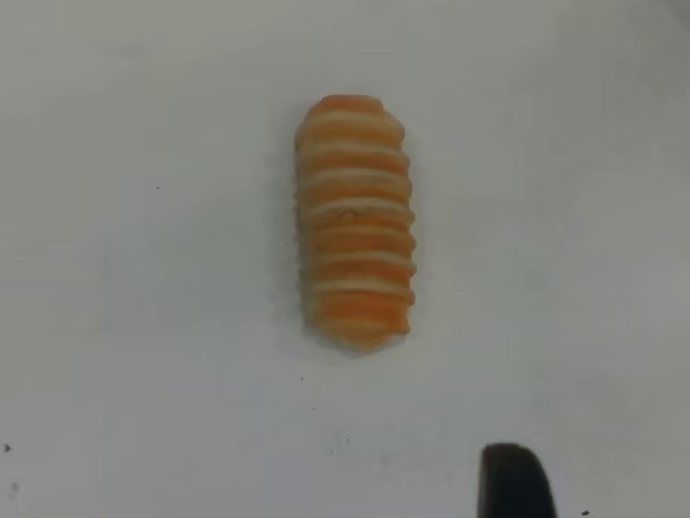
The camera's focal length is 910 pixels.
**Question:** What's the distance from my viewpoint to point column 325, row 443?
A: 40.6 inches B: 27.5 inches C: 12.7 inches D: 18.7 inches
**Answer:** D

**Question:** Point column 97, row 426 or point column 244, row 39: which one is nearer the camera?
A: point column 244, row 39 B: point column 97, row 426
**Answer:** B

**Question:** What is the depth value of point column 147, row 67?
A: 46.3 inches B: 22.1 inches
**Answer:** B

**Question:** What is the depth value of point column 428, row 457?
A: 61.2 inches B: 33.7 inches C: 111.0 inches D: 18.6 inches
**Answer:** D

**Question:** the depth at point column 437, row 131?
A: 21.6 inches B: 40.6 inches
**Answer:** A

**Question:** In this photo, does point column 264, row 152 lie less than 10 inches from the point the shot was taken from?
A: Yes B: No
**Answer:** B

